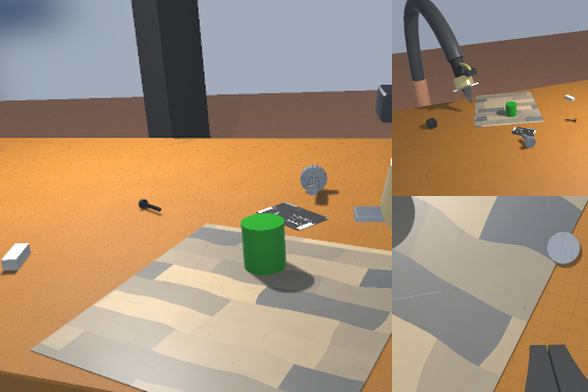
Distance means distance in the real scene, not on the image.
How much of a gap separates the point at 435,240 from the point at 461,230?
0.058 feet

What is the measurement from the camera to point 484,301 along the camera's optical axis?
18.1 cm

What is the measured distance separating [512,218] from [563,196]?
1.34 inches

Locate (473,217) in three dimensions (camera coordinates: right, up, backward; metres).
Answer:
(-0.010, 0.048, -0.186)

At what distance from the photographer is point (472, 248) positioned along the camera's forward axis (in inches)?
7.26

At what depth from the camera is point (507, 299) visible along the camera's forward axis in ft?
0.587

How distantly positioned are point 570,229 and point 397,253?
11.0 cm

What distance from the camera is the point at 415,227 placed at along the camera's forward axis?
0.626 ft

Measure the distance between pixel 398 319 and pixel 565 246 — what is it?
11.3 centimetres

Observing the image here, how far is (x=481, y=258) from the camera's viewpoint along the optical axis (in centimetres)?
18.3

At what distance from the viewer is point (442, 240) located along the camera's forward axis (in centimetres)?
18.8

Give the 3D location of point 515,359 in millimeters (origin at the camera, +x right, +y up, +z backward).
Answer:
(16, -39, -176)

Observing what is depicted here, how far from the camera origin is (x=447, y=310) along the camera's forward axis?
183 millimetres

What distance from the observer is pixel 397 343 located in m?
0.185

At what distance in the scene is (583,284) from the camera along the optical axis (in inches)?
6.87

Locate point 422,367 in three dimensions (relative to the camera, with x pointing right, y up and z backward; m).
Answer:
(-0.041, -0.045, -0.182)
